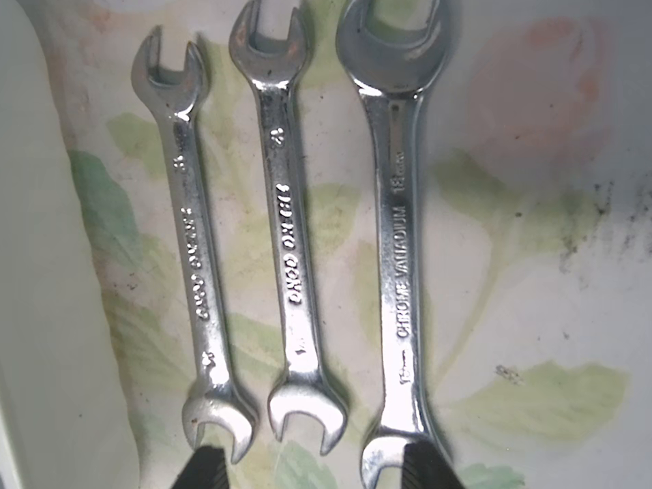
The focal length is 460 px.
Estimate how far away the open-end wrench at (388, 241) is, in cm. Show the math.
True size ≈ 14.3 cm
Endpoints: (383, 467), (394, 39)
Apparent size = √((394 - 383)² + (467 - 39)²) = 428 px
Distance = focal length · true size / apparent size = 460 · 14.3 / 428 = 15.4 cm
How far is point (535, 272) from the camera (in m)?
0.151
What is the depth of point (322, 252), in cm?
16.5
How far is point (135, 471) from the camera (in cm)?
19.4
